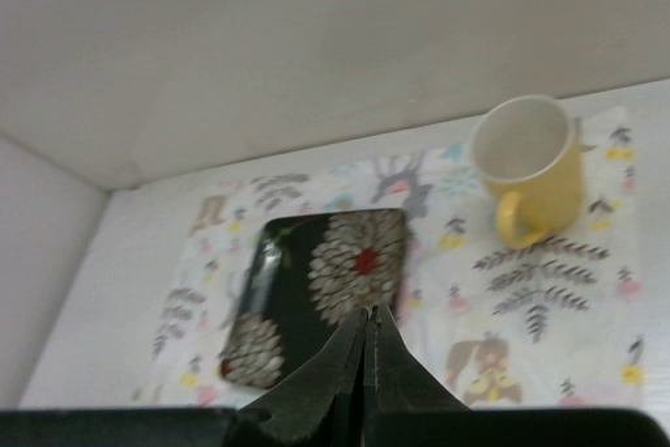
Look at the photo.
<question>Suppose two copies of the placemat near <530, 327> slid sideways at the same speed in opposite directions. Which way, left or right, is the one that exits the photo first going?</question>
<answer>right</answer>
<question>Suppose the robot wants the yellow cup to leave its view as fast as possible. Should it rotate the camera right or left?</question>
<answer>left</answer>
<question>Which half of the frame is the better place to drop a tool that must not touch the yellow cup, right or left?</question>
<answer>left</answer>
